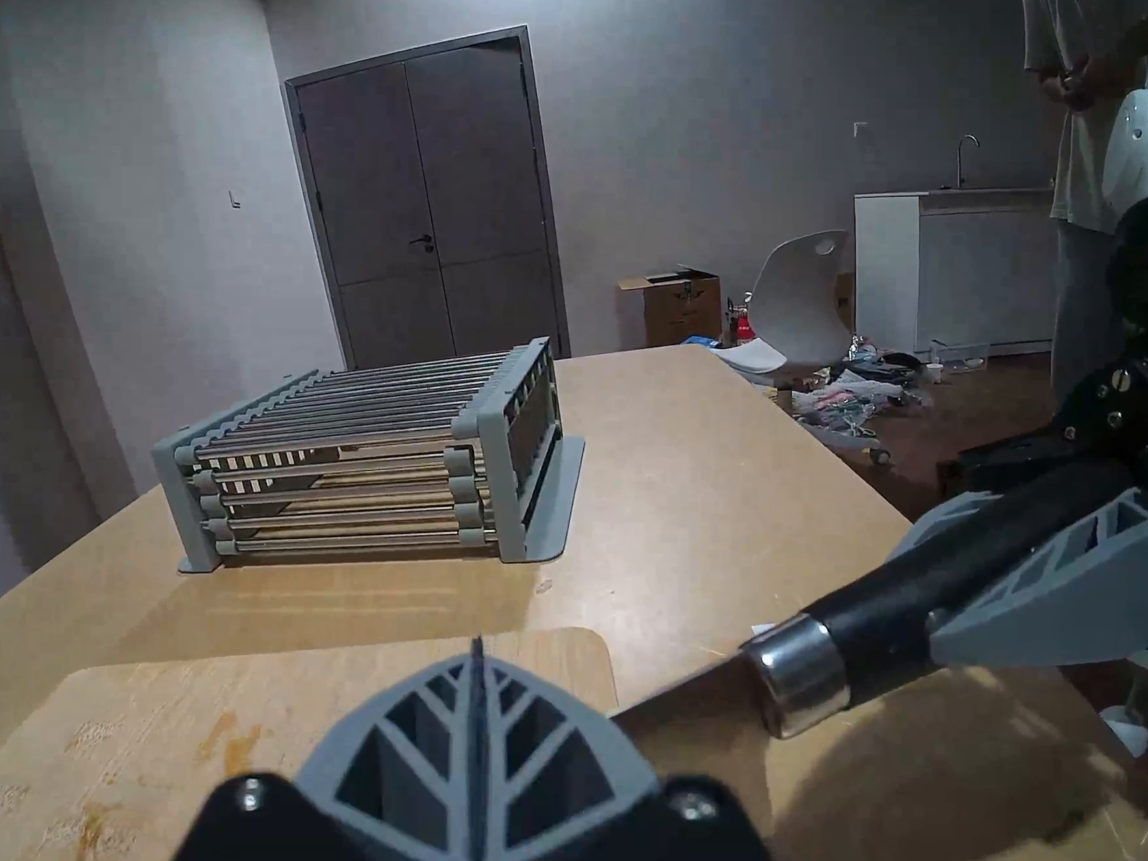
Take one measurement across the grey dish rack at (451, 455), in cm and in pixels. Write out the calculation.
Real span ~ 31.4 cm
Edges: (168, 502), (582, 443)
Span in the image = sqrt((582 - 168)**2 + (502 - 443)**2) = 418 px
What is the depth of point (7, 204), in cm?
158.6
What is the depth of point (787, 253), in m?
1.790
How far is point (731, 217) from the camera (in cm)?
384.0
